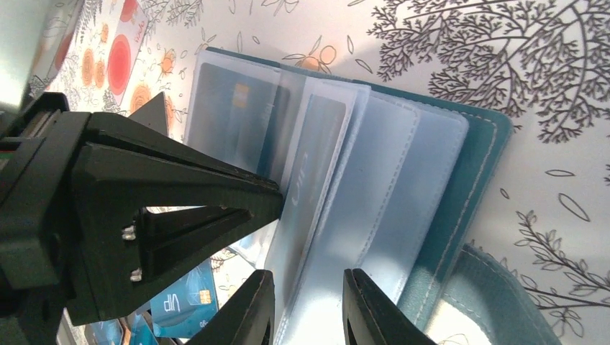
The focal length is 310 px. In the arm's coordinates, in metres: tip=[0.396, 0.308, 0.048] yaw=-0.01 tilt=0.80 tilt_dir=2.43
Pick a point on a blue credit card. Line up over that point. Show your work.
Blue credit card: at (185, 305)
Going straight down, the gripper lands at: (345, 271)
Offset right in the picture ≈ -0.140 m
Offset up in the picture ≈ -0.049 m
Picture right, in the arm's axes = (cos(yaw), sin(yaw)) = (cos(-0.01), sin(-0.01)) = (1.000, -0.010)
Picture up, in the arm's axes = (-sin(yaw), cos(yaw)) = (0.010, 1.000)
Move = offset right * picture right + offset up * picture up = -0.140 * (1.000, -0.010) + (-0.049) * (0.010, 1.000) = (-0.140, -0.048) m
Goal = tip + move = (0.396, 0.308) + (-0.140, -0.048) = (0.256, 0.260) m
Length of the move = sqrt((-0.140)^2 + (-0.048)^2) = 0.148 m
Lined up to begin with (within 0.02 m)? 0.148 >= 0.02, so no
